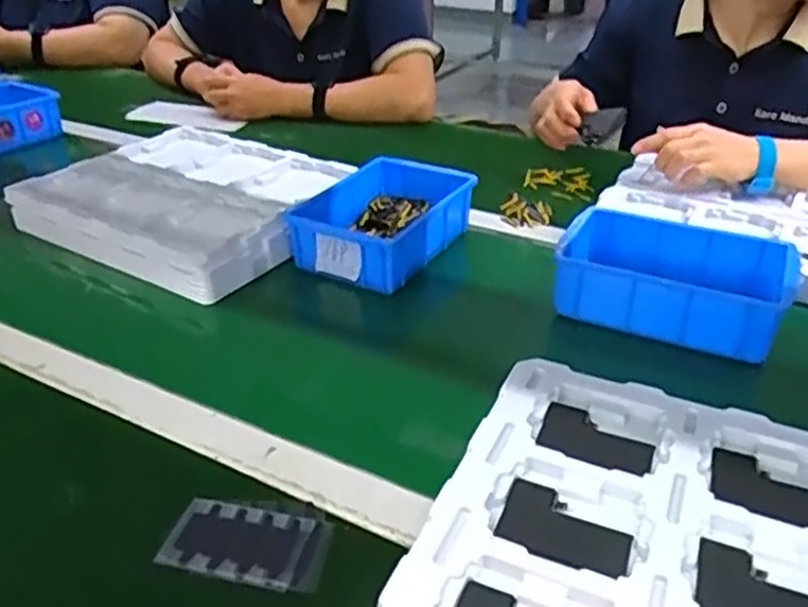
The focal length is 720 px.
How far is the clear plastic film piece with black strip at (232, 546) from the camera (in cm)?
44.3
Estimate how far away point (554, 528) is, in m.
0.440
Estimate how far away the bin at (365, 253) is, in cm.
78.8
